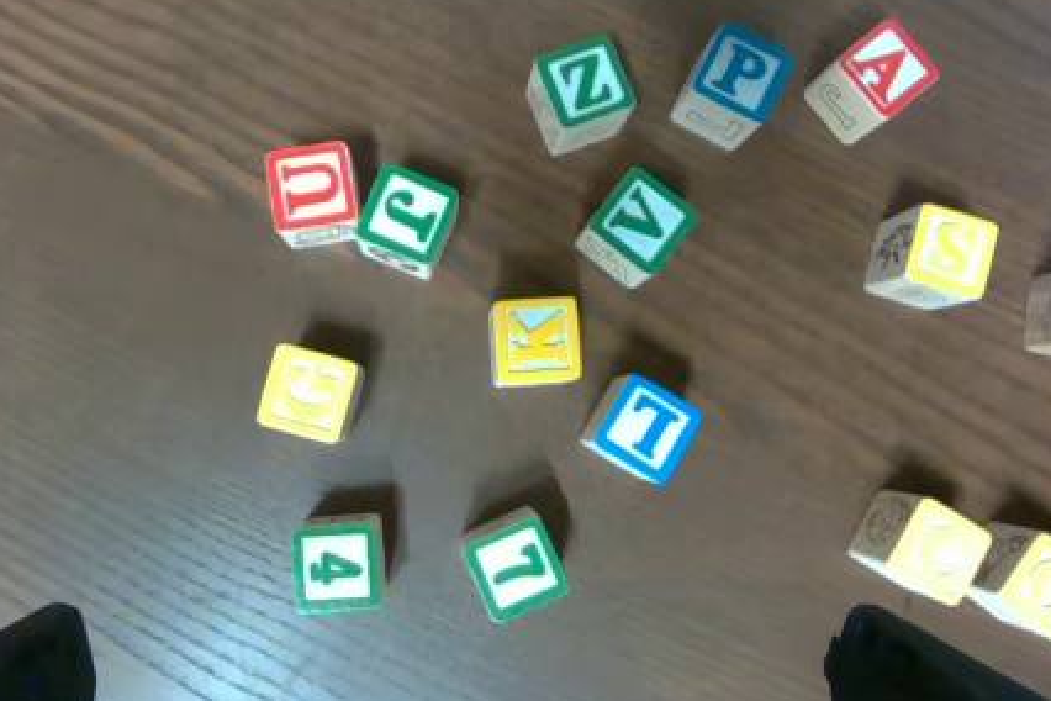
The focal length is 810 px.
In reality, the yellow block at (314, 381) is 31 mm wide.
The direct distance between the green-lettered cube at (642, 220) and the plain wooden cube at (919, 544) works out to 153 mm.
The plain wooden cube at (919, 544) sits 286 mm from the camera.
